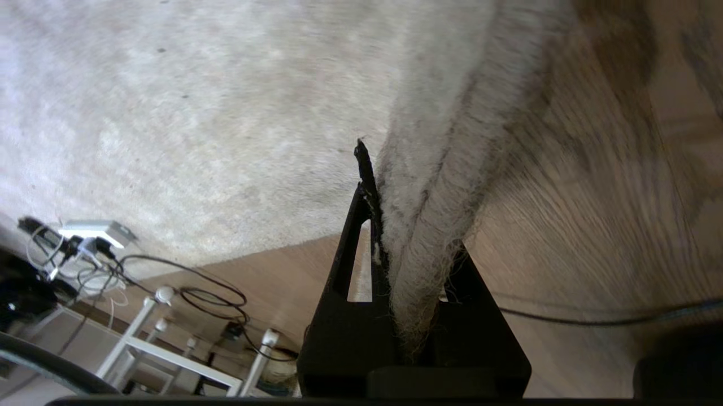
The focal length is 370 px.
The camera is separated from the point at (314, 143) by 37 centimetres.
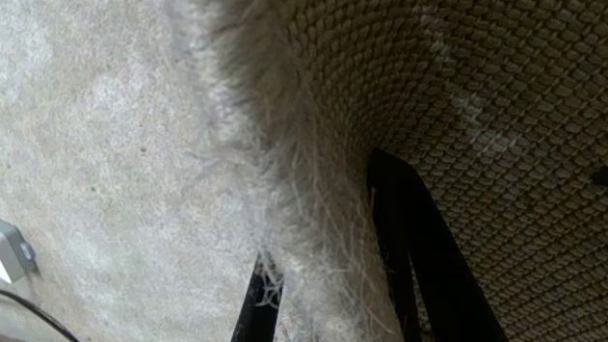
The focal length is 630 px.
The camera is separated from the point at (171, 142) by 38 centimetres.
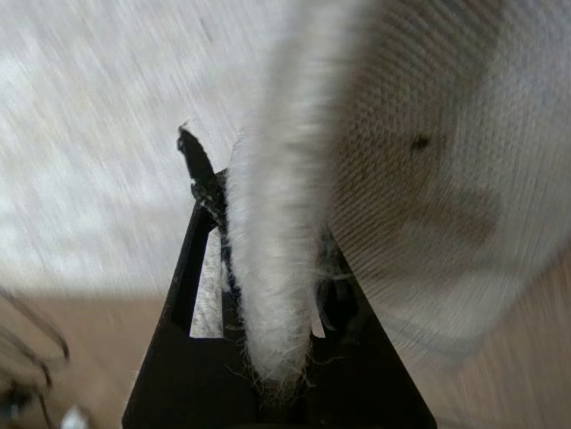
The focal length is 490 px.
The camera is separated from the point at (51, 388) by 86 centimetres.
